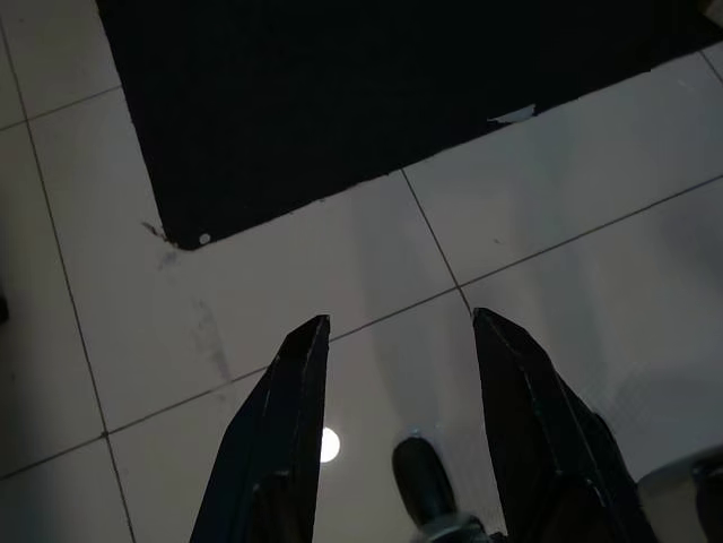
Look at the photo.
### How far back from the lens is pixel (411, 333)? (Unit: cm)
About 69.0 cm

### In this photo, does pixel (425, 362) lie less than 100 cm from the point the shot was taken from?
Yep

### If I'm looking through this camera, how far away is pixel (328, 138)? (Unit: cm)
About 77.5 cm

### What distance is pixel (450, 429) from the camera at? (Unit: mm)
About 651 mm

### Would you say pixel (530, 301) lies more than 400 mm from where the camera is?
Yep

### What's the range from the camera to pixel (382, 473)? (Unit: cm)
About 63.9 cm

